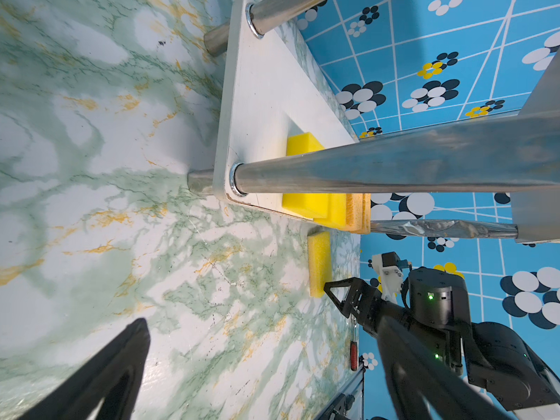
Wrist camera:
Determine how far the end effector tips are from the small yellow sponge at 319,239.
42.7 cm
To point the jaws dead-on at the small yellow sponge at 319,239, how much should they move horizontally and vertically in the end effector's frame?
right 12.5 cm; down 21.8 cm
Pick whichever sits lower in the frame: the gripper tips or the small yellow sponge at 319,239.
the gripper tips
